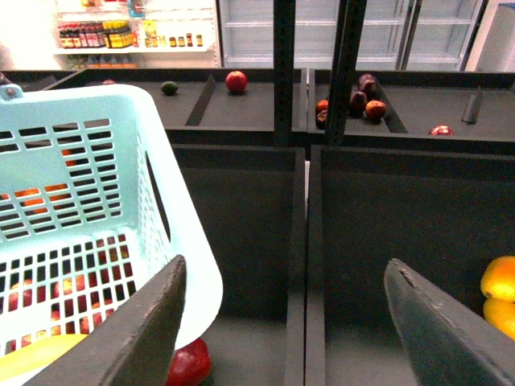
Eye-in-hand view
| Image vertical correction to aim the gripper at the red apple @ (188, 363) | down |
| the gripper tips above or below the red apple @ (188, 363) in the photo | above |
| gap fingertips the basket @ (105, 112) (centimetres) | 31 |
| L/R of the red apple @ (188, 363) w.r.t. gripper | left |
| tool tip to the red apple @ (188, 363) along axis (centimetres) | 19 |
